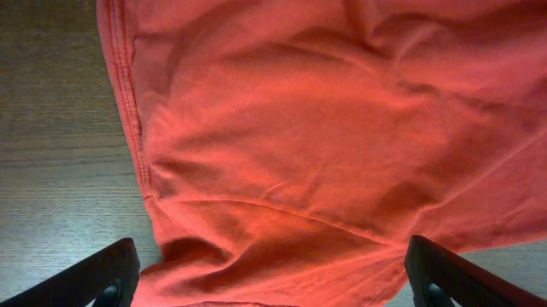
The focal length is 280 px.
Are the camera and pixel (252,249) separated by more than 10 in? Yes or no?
no
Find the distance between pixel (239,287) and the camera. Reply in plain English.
Estimated at 8.2 in.
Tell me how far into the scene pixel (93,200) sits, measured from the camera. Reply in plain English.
I'd say 8.0 in.
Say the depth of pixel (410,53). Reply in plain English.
7.4 in, roughly.
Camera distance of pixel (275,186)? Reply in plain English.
Close to 8.0 in.
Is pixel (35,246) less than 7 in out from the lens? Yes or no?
no
